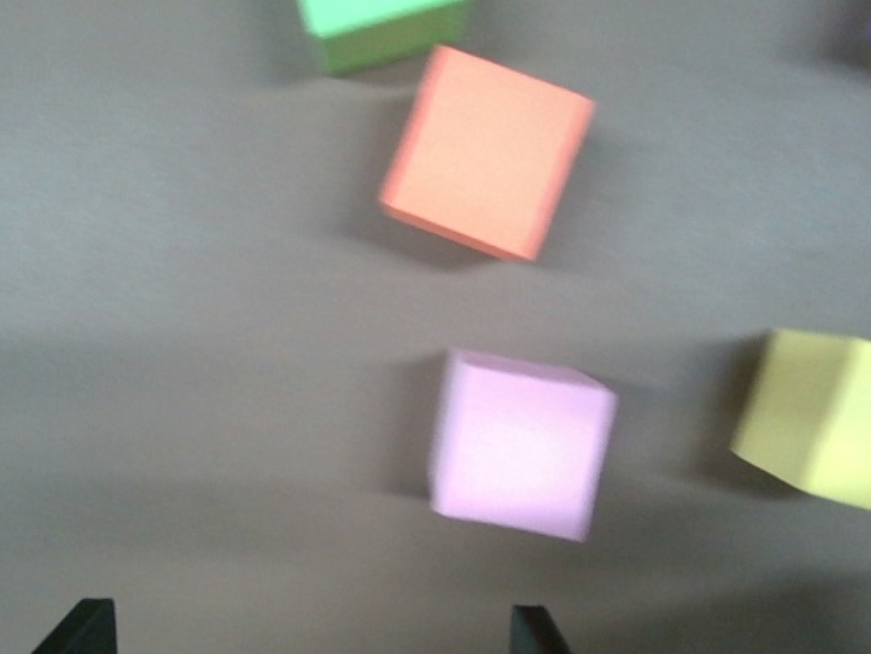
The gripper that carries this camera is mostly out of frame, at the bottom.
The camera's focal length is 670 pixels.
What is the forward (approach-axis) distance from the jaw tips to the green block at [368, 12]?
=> 10.3 cm from the fingertips.
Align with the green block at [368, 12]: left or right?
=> It's right for the green block at [368, 12].
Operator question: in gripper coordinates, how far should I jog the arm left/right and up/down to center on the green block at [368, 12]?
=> It's 1.5 cm to the right and 19.3 cm up in the gripper's frame.
